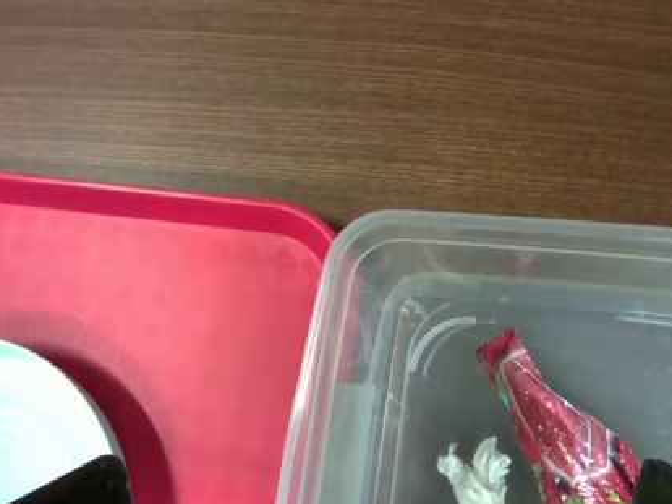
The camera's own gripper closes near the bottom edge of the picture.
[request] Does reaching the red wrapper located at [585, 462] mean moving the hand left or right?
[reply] Confirmed: right.
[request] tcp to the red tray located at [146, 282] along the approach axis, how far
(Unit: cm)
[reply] 17.6cm forward.
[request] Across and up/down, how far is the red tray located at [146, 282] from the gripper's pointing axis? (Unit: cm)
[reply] It's 12.3cm left and 3.8cm down in the gripper's frame.
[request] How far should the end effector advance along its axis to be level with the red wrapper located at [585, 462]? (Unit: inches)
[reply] Estimated 3.7in.
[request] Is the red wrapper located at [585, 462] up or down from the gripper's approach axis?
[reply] The gripper should go down.
